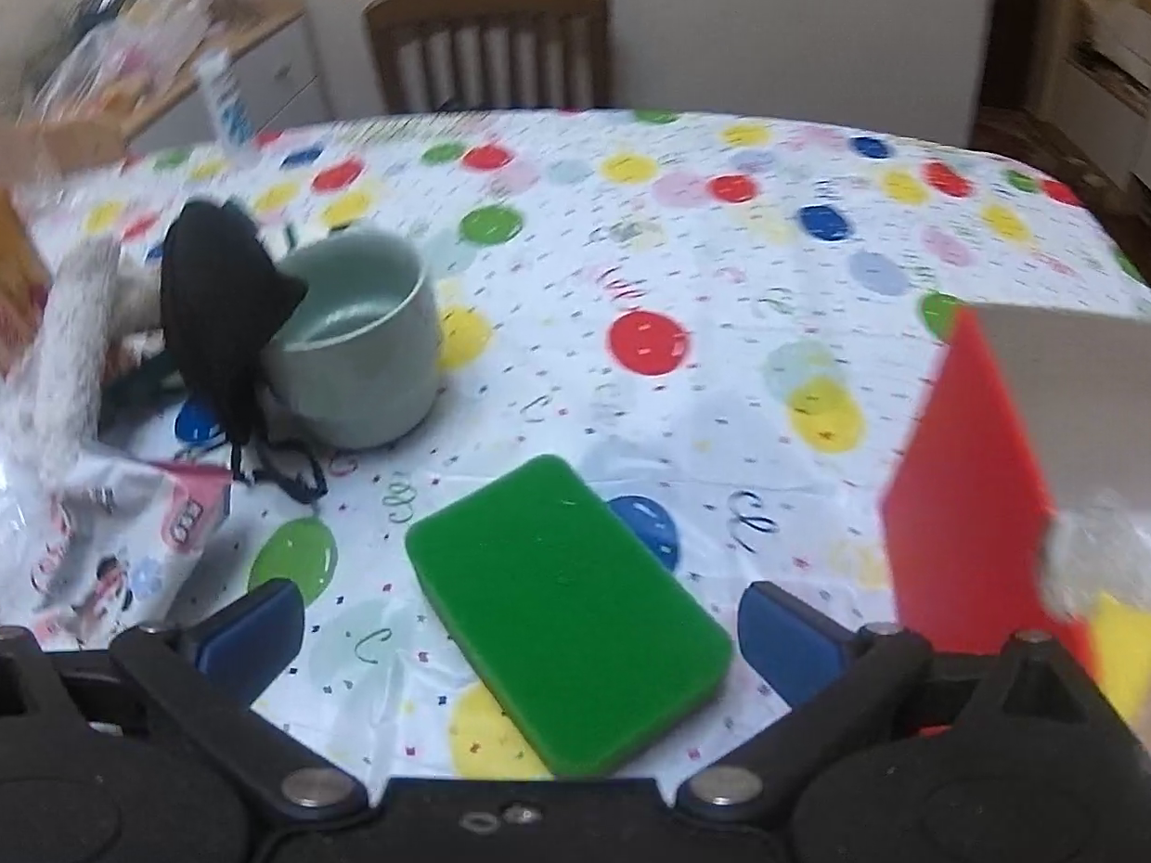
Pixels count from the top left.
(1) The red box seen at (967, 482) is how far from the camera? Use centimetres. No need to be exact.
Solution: 18cm
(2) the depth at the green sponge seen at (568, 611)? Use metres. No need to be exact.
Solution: 0.22m
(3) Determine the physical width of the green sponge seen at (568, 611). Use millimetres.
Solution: 71mm
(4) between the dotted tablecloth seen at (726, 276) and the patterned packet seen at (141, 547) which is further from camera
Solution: the dotted tablecloth
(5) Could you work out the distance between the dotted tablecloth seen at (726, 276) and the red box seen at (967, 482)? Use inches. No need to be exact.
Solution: 9in
